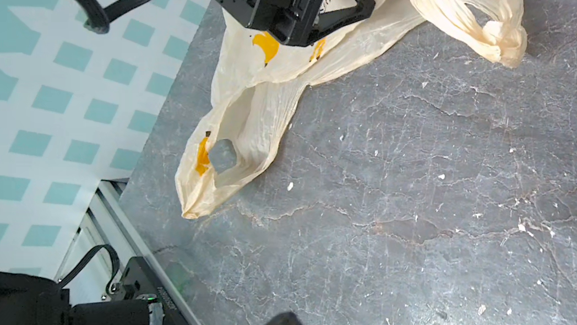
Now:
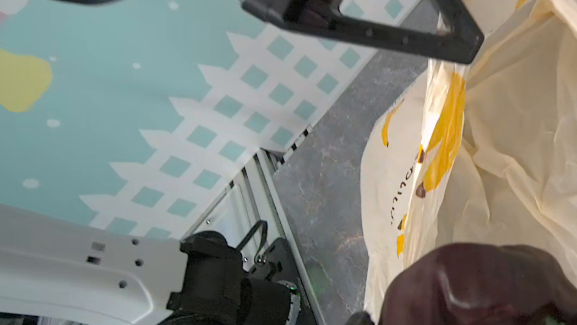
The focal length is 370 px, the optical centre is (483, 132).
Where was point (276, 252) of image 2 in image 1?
[131, 272]
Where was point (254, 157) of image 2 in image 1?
[96, 192]
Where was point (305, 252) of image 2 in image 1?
[164, 258]
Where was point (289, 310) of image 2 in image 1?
[149, 321]
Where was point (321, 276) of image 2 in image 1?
[182, 273]
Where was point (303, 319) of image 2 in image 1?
[169, 323]
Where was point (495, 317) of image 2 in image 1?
moved
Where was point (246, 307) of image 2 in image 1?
out of view
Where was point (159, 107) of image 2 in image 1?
out of view
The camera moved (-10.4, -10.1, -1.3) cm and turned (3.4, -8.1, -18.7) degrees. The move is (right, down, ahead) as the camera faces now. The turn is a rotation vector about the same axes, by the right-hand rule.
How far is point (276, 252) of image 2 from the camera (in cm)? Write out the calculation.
Same point in image 1: (131, 272)
Lens distortion: small, but non-square pixels can throw off triangulation
Estimated depth ≈ 50.5 cm
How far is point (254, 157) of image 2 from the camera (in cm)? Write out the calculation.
Same point in image 1: (96, 192)
Lens distortion: small
Without the rotation = (96, 192) rotated by (-3.4, 8.1, 18.7) degrees = (189, 101)
Parallax in x = 189 − 254 = -65 px
Pixels from centre = 189 − 483 = -294 px
Depth = (focal length × move right − pixels from centre × move ahead) / parallax = (370 × (-10.4) − (-294) × (-1.3)) / (-65) = (-3848 − 382.2) / (-65) = -4230.2 / (-65) = 65.1 cm
